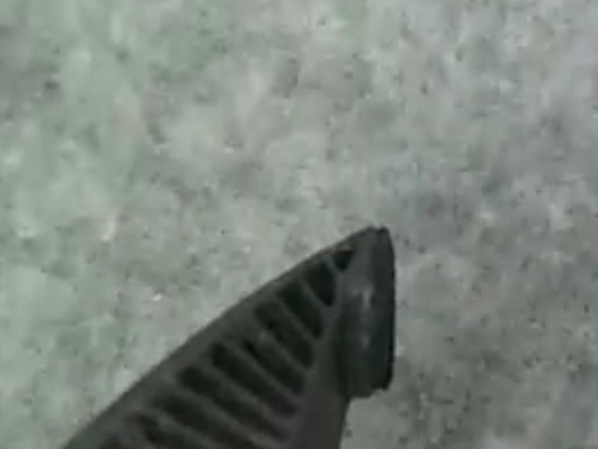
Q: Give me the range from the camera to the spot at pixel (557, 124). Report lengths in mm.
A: Its depth is about 135 millimeters.
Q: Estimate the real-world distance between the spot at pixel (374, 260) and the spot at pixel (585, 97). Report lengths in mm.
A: The distance is about 39 millimeters.
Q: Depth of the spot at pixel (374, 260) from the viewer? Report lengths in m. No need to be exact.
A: 0.12 meters or so.
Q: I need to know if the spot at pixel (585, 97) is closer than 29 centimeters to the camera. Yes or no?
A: yes
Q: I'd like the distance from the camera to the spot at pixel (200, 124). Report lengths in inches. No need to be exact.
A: About 5 inches.
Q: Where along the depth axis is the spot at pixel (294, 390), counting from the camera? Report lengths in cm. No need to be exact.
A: The depth is 11 centimeters.
